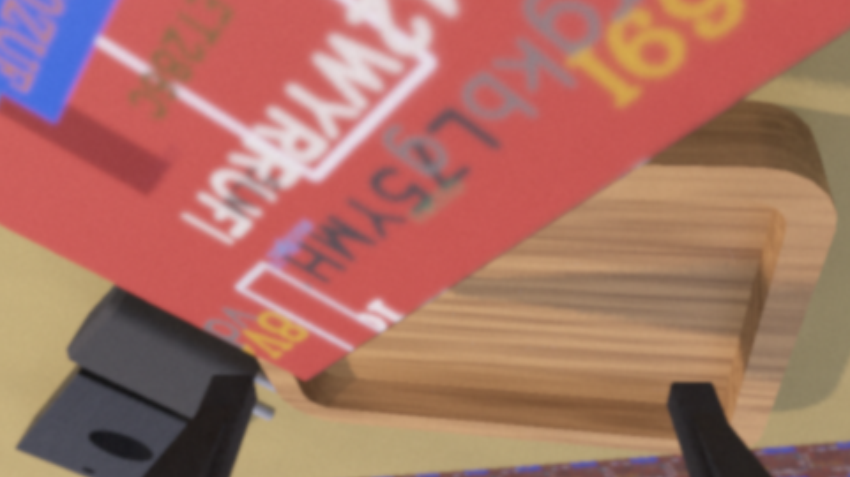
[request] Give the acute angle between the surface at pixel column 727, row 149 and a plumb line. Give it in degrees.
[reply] 0
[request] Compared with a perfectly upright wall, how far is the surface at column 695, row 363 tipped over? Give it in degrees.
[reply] 90
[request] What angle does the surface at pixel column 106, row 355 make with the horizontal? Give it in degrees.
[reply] 0
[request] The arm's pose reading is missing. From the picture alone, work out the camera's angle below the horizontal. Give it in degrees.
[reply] 40
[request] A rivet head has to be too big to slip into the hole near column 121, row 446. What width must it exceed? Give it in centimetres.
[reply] 2.4
